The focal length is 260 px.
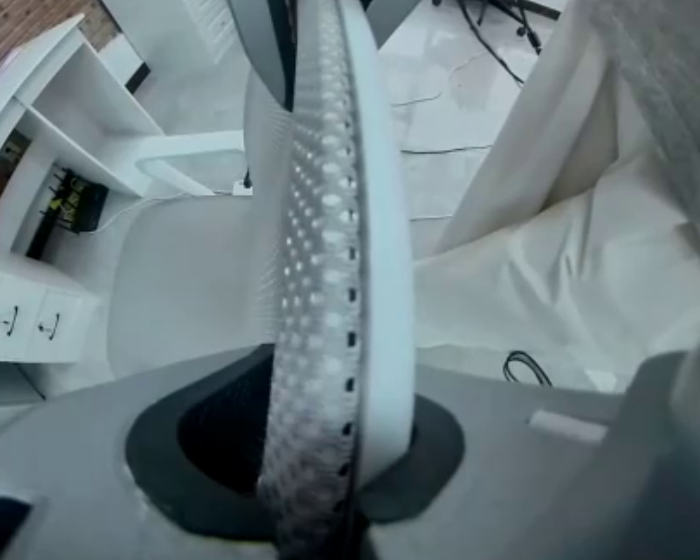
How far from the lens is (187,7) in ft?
2.181

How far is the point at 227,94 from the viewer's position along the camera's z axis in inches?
41.15

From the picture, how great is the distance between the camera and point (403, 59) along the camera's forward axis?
109.6cm

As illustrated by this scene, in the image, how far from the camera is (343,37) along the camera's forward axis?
6.6 cm

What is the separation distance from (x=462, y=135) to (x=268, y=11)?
1.210 meters

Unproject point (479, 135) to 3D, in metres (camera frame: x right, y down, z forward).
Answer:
(0.610, -0.603, 1.035)

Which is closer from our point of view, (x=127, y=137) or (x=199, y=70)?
(x=127, y=137)

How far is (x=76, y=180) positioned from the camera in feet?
2.795

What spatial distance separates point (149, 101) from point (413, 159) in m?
1.592

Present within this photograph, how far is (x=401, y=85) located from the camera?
106.2cm

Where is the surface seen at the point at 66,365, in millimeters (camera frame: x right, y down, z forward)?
(-1233, 495, 776)

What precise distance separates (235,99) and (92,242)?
1066mm

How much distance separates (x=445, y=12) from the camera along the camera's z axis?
1.198 m

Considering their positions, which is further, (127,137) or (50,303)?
(127,137)

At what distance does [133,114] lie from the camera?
72.6 cm

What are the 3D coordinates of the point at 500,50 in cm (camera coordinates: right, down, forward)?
(100.8, -128.0, 115.0)

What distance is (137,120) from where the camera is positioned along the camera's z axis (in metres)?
0.767

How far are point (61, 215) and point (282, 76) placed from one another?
170.6cm

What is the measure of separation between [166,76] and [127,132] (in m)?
0.599

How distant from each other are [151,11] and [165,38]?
0.647 feet

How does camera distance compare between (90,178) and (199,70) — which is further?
(199,70)
